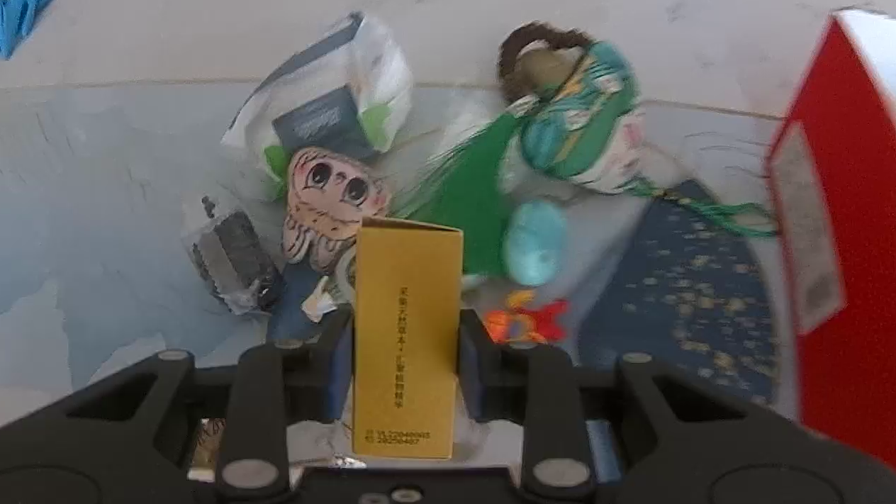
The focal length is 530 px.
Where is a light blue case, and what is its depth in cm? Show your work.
Position in the image: (536, 244)
Opposite edges: (526, 286), (541, 200)
Size in pixels = √((541 − 526)² + (286 − 200)²) = 87 px
True size ≈ 3.9 cm
Depth = focal length × true size ÷ size in pixels = 530 × 3.9 ÷ 87 = 23.8 cm
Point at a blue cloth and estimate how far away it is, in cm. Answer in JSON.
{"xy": [1, 20], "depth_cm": 45.9}
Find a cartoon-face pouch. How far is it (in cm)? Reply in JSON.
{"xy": [334, 198], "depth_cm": 24.3}
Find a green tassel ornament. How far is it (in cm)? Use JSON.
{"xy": [561, 127], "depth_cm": 22.3}
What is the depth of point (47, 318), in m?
0.262
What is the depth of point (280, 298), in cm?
24.8
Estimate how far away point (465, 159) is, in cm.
24.4
